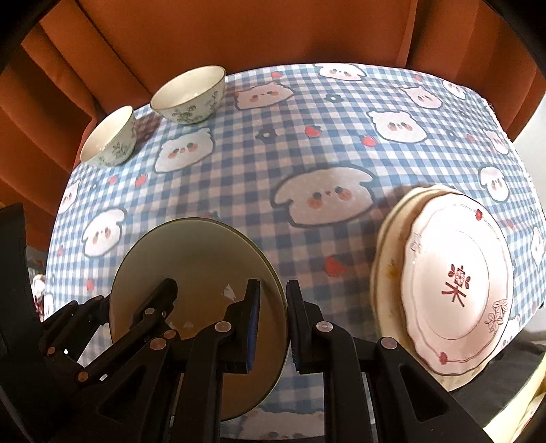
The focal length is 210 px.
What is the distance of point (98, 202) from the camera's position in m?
0.28

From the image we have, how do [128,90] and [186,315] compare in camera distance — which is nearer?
[186,315]

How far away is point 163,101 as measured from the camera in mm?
262

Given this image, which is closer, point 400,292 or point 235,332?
point 235,332

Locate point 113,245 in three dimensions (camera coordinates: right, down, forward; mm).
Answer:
(-226, 17, 239)

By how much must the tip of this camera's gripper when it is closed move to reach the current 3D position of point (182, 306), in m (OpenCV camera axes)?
(-0.065, 0.015, 0.005)

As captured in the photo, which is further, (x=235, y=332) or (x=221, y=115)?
(x=221, y=115)

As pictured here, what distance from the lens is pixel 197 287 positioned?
134 mm

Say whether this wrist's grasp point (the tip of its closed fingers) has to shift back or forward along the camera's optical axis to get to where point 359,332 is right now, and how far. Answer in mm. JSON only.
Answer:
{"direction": "forward", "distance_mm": 44}

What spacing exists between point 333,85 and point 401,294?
0.36 meters

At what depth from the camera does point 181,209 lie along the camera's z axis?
0.793 feet

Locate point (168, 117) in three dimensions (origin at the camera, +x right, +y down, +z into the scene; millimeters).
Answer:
(-150, -170, 246)

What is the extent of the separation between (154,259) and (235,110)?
278 millimetres

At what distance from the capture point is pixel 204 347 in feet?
0.20

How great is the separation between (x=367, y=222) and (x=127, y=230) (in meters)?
0.30

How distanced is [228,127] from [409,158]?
0.879 ft

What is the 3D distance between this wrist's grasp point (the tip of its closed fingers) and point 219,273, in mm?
37

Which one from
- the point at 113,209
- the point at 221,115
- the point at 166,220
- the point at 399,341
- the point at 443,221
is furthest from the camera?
the point at 221,115

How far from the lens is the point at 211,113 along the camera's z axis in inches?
10.98

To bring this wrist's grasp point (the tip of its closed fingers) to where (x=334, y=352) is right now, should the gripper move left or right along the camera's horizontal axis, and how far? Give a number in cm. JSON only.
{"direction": "right", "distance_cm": 2.0}

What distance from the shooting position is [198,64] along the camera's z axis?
0.31 meters

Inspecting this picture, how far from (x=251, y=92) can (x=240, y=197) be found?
22.6 cm

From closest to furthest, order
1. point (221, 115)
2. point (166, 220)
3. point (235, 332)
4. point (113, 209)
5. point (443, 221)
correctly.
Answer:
point (235, 332)
point (443, 221)
point (166, 220)
point (113, 209)
point (221, 115)

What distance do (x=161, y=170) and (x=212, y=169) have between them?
0.09m

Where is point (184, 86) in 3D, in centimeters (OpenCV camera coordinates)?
(-15.0, -25.5, 27.3)

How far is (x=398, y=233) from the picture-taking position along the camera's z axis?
6.21 inches

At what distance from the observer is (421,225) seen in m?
0.15
